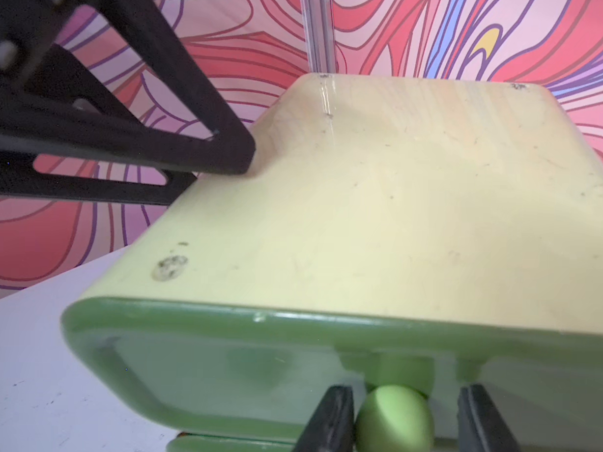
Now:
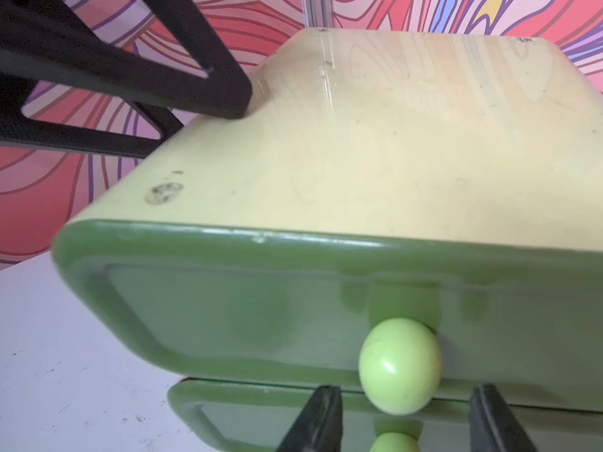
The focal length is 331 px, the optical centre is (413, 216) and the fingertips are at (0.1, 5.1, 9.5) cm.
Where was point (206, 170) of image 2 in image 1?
[211, 240]
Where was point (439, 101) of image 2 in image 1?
[434, 160]
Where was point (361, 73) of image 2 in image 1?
[360, 127]
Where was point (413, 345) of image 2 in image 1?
[407, 412]
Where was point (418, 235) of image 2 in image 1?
[410, 314]
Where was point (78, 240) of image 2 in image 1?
[87, 314]
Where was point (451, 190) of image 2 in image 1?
[443, 265]
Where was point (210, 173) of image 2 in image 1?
[214, 245]
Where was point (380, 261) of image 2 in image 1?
[374, 338]
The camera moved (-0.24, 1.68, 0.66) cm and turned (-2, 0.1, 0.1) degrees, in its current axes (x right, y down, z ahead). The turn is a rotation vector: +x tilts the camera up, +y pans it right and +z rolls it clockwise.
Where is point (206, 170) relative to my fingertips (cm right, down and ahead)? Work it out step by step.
Same point in image 1: (211, 240)
Lens distortion: small
Corrected for the turn = (211, 240) rotated by (2, -0.1, -0.1) degrees = (211, 229)
Shift in y = 229 − 170 = 59 px
Pixels from centre = 229 − 216 = 13 px
Depth = (focal length × move down − pixels from centre × move ahead) ÷ shift = (331 × 1.68 − 13 × 0.66) ÷ 59 = (556.08 − 8.58) ÷ 59 = 547.5 ÷ 59 = 9.3 cm
Right of the camera = (x − centre x) × depth ÷ focal length = (206 − 413) × 9.3 ÷ 331 = -5.8 cm
Down from the camera = (y − centre y) × depth ÷ focal length = (170 − 216) × 9.3 ÷ 331 = -1.3 cm
Offset = (right, down, depth) − fingertips = (-5.8, -1.3, 9.3) − (0.1, 5.1, 9.5) = (-5.9, -6.4, -0.2) cm
Would closing now pinch that exact spot? no
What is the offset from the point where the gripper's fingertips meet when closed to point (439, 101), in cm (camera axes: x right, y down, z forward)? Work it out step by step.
Same point in image 1: (434, 160)
Lens distortion: small, but non-square pixels can throw off triangulation
Estimated depth ≈ 14.6 cm
Right of the camera ≈ 1.1 cm
Down from the camera ≈ -4.7 cm
Offset = (right, down, depth) − fingertips = (1.1, -4.7, 14.6) − (0.1, 5.1, 9.5) = (1.0, -9.8, 5.1) cm
Would closing now pinch that exact spot? no
